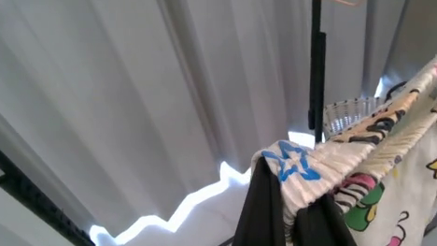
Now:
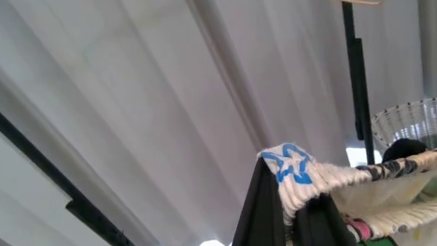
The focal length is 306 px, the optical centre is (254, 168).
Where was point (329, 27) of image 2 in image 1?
[289, 14]
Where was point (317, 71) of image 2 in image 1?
[273, 56]
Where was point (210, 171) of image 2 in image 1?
[156, 147]
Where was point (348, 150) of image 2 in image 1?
[290, 135]
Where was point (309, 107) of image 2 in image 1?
[262, 90]
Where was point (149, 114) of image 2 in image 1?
[94, 80]
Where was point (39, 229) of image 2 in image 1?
out of view
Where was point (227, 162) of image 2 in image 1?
[175, 138]
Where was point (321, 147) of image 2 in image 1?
[269, 131]
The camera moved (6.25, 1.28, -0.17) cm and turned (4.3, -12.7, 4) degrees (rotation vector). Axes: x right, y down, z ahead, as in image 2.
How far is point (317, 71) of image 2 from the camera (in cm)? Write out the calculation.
In image 1: (273, 56)
Lens distortion: small
Corrected for the turn = (273, 56) rotated by (-4.3, 12.7, -4) degrees = (334, 74)
Disparity in x = 334 − 317 = 17 px
Pixels from centre = 334 − 254 = 80 px
Depth = (focal length × move right − pixels from centre × move ahead) / disparity = (306 × 6.25 − 80 × (-0.17)) / 17 = (1912.5 − (-13.6)) / 17 = 1926.1 / 17 = 113.3 cm
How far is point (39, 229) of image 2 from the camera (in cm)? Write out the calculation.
In image 1: out of view, so can't triangulate
Depth by eye ≈ 103.0 cm
